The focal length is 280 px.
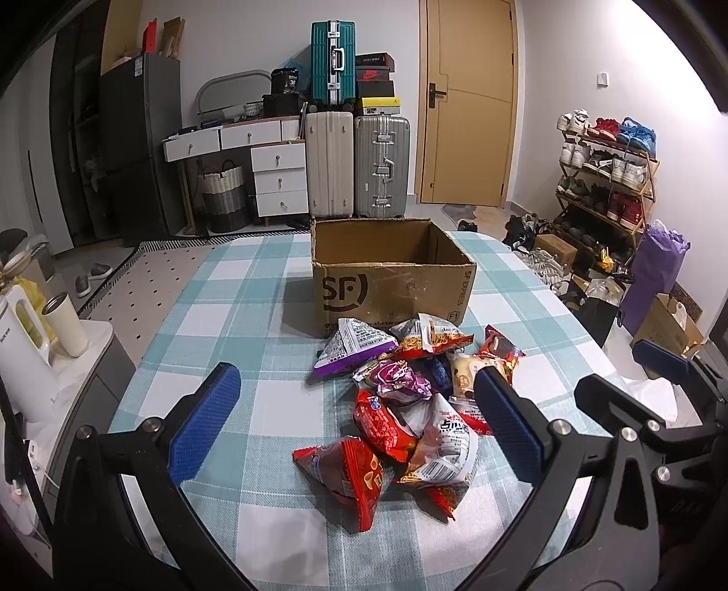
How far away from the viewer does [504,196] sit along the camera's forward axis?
2346mm

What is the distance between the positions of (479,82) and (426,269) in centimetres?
241.6

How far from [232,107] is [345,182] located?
3.476 ft

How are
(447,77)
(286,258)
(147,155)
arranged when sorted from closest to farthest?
(286,258) → (147,155) → (447,77)

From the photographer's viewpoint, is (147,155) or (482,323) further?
(147,155)

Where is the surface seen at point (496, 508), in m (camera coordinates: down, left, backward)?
(0.200, -0.126, -0.169)

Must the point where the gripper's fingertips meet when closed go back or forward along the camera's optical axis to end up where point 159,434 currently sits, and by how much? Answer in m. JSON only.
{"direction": "back", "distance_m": 0.074}

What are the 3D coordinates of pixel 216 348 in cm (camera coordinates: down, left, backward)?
(8.4, 19.0, -33.9)

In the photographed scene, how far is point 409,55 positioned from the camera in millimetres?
1612

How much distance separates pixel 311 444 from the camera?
23.7 centimetres

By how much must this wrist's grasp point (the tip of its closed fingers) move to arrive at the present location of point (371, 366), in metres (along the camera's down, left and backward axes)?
(0.045, -0.015, -0.139)

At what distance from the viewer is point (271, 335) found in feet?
1.199

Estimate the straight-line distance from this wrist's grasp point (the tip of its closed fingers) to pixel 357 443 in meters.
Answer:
0.087

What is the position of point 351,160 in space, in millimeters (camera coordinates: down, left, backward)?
(-779, 36, -1627)

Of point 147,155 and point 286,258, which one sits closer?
point 286,258

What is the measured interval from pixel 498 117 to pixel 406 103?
0.868 metres

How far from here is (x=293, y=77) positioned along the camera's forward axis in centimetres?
134.6

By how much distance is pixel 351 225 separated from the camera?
44.0cm

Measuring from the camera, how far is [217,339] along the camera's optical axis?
0.354 meters

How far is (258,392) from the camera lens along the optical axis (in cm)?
28.6

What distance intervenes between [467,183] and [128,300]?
2688mm

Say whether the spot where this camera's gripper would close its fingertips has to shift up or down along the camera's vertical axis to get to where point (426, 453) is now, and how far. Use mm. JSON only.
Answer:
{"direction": "down", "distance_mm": 101}

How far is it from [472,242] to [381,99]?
1441 mm

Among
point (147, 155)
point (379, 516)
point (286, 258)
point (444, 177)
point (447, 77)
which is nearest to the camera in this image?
point (379, 516)

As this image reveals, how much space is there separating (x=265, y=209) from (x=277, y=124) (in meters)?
0.574

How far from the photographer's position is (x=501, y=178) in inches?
88.77

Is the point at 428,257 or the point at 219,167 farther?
the point at 219,167
